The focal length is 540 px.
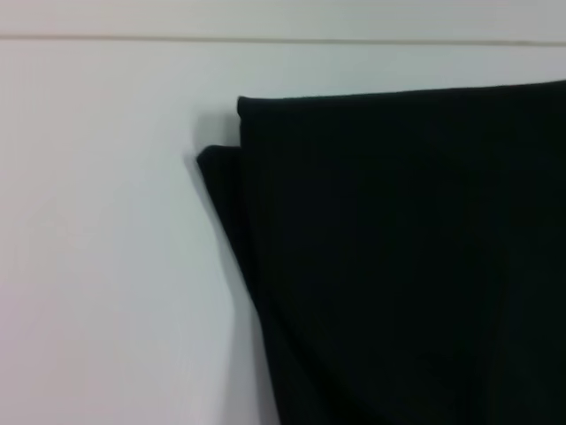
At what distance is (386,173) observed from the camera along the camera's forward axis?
295 mm

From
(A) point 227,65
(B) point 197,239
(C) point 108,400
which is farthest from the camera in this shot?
(A) point 227,65

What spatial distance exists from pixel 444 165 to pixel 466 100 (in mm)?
63

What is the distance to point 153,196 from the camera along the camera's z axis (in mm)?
254

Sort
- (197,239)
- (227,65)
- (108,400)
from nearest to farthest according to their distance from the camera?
(108,400) < (197,239) < (227,65)

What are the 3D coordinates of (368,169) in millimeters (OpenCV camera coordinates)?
(50, -25, 293)

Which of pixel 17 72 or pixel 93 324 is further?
pixel 17 72

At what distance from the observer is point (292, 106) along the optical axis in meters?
0.300

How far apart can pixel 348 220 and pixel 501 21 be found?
0.267 metres

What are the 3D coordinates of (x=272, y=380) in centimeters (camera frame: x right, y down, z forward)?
(-0.2, 6.8, 22.2)

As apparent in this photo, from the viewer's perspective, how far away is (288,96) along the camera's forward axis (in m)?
0.317

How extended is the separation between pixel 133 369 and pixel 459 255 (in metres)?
0.169

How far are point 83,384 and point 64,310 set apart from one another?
0.101 feet

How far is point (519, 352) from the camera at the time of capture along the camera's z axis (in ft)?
0.847

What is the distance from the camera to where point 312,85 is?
32.9 centimetres

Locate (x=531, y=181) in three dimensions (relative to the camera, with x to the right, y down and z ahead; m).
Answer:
(0.150, -0.020, 0.322)

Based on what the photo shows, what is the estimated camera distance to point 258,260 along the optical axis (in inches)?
9.71

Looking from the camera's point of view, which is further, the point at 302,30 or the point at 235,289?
the point at 302,30

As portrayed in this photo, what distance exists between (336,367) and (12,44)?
228 mm

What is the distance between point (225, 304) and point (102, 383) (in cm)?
5.8

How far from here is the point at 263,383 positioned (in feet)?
0.721

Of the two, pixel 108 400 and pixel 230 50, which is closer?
pixel 108 400

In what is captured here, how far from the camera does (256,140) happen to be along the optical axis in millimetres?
281
